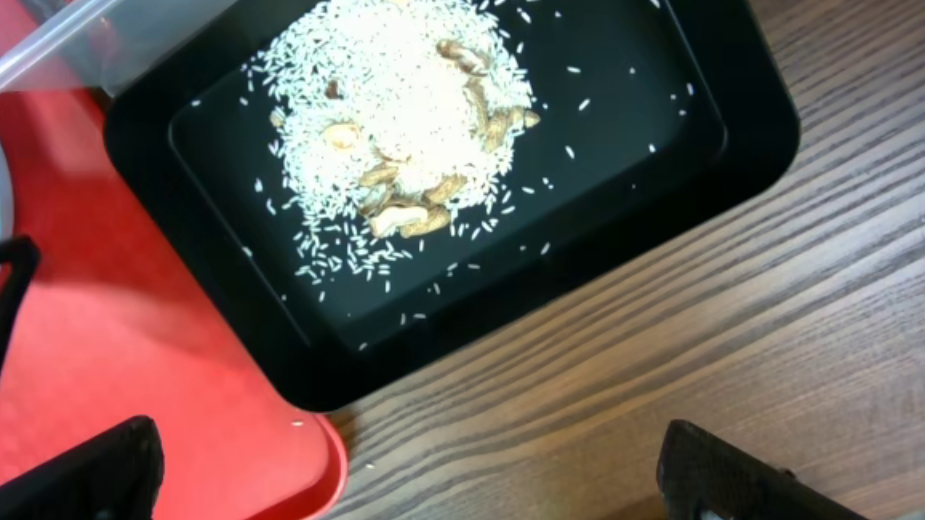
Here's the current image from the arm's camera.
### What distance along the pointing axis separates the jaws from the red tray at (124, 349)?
0.193 meters

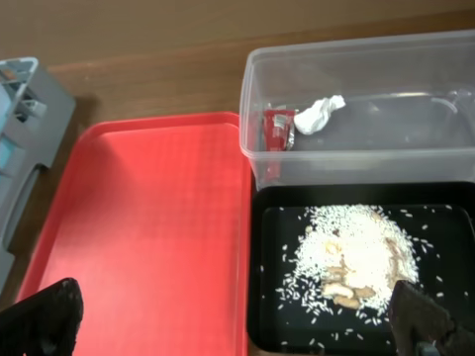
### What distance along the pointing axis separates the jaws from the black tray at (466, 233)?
0.240 meters

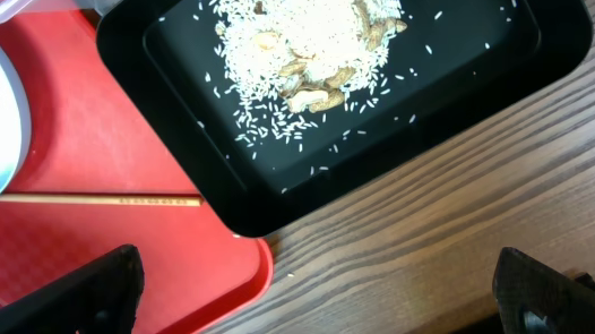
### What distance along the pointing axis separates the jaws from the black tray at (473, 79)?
0.181 meters

